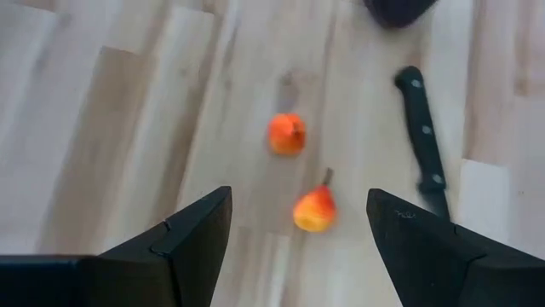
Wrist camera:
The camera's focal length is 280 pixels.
Q1. If I'm looking through this camera, how far away is the spot at <383, 246>?
A. 4.6 cm
B. 1.1 cm
C. 2.2 cm
D. 9.3 cm
A1. D.

Q2. is the spot at <446, 45> further away than 44 cm from cam
A. No
B. Yes
A2. A.

Q3. How far does the camera sit from the spot at <421, 159>?
A. 22.2 cm
B. 38.9 cm
C. 12.7 cm
A3. A.

Q4. depth from camera for the spot at <391, 202>
A. 8.9 cm
B. 6.3 cm
A4. A.

